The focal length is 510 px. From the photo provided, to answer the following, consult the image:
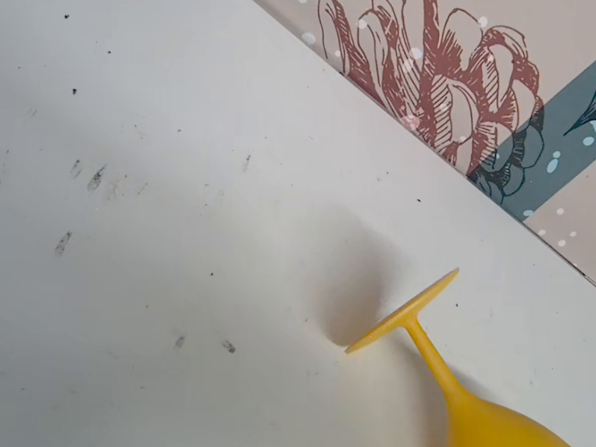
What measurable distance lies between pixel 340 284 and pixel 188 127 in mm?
125

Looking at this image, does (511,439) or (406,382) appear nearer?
(511,439)

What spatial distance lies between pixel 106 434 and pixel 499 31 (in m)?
0.401

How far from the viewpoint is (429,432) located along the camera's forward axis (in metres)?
0.299

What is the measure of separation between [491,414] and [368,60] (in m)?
0.317

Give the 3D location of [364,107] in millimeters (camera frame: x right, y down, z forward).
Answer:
(59, -92, 429)

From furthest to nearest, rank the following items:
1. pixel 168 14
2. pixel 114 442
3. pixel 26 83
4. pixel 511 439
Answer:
pixel 168 14
pixel 26 83
pixel 511 439
pixel 114 442

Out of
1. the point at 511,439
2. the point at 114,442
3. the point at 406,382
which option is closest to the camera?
the point at 114,442

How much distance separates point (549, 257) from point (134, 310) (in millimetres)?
417

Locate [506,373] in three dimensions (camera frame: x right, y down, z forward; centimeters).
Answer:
(15.7, 10.5, 36.5)

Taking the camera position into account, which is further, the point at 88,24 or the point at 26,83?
the point at 88,24

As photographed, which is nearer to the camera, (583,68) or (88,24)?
(88,24)

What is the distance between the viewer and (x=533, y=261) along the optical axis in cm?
47.2

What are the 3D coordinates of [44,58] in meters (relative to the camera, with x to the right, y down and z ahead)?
(-0.125, -0.078, 0.280)

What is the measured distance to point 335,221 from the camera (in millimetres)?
342

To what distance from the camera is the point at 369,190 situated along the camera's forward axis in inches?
14.90

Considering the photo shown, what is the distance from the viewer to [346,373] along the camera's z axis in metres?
0.287

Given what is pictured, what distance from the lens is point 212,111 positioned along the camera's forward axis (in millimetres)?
328

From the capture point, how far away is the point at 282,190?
1.077 feet

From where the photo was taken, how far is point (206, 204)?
0.957ft

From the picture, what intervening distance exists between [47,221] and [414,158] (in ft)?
0.954

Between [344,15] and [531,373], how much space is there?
0.321 m

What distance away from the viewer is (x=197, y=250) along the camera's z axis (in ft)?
0.900
